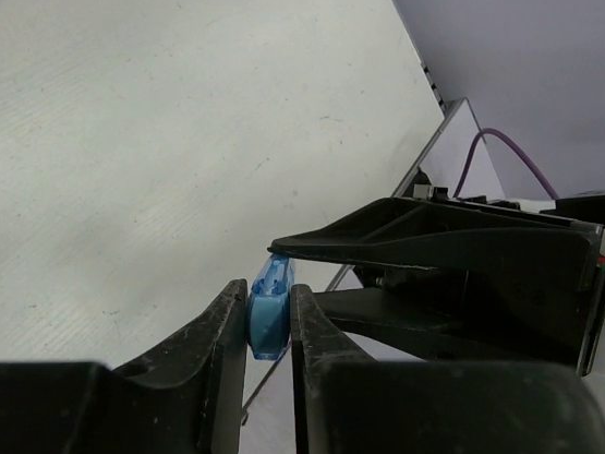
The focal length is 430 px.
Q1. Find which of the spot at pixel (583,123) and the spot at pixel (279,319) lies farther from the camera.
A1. the spot at pixel (583,123)

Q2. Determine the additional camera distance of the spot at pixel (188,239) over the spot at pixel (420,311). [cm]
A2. approx. 17.1 centimetres

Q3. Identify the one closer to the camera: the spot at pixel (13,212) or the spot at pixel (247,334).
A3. the spot at pixel (247,334)

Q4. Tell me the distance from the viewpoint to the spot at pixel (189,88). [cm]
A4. approx. 38.5 centimetres

